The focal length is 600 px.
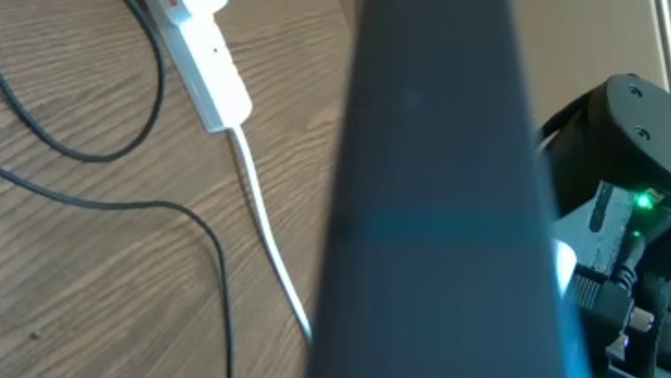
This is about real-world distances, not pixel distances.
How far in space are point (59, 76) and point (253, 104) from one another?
0.247 meters

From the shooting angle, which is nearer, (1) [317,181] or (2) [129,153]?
(2) [129,153]

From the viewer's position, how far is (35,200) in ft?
1.375

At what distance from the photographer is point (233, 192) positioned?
61.3cm

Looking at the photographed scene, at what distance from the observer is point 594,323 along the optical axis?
5.38 inches

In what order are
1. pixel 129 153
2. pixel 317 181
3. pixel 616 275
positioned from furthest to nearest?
pixel 317 181 > pixel 129 153 > pixel 616 275

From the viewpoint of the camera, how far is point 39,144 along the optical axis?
0.433 meters

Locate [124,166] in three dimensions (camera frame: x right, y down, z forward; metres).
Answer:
(-0.169, -0.017, 0.495)

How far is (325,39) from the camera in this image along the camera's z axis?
0.885 m

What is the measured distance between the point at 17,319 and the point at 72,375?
0.055 meters

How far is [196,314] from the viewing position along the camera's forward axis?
0.525 metres

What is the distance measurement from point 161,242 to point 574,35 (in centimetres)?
65.5

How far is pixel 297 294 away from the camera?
2.200 feet

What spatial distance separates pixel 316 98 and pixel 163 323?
0.412 meters

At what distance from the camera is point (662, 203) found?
20.6cm

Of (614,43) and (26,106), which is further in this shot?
(614,43)

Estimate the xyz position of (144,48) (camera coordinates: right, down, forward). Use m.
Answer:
(-0.167, -0.122, 0.550)

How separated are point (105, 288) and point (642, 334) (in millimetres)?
366

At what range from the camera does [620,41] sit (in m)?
0.838

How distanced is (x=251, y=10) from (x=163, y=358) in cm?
42.2

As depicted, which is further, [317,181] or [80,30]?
[317,181]

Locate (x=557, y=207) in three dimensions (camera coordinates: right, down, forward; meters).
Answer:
(0.086, 0.007, 0.226)

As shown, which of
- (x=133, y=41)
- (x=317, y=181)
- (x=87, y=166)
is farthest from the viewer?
(x=317, y=181)
